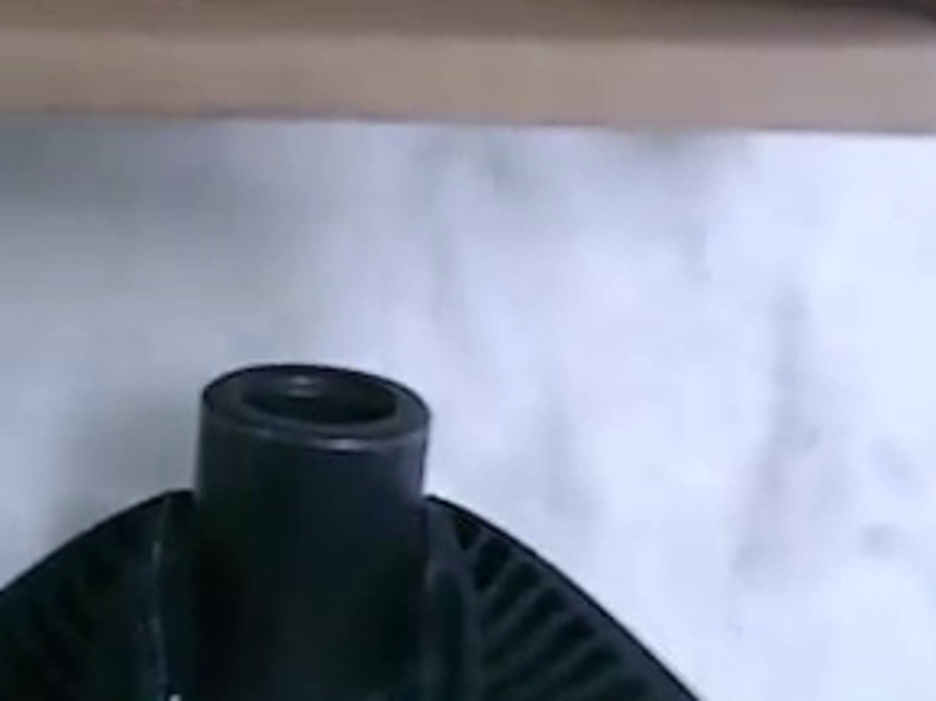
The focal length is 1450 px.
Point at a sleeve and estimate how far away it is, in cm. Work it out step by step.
Pixel: (305, 592)
Edge pixels: (196, 597), (415, 611)
Apparent span = √((415 − 196)² + (611 − 597)²) = 219 px
Actual span ≈ 1.8 cm
Depth = focal length × actual span / apparent span = 1450 × 1.8 / 219 = 11.9 cm
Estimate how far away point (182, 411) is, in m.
0.146
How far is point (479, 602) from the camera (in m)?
0.115
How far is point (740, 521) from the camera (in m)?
0.142
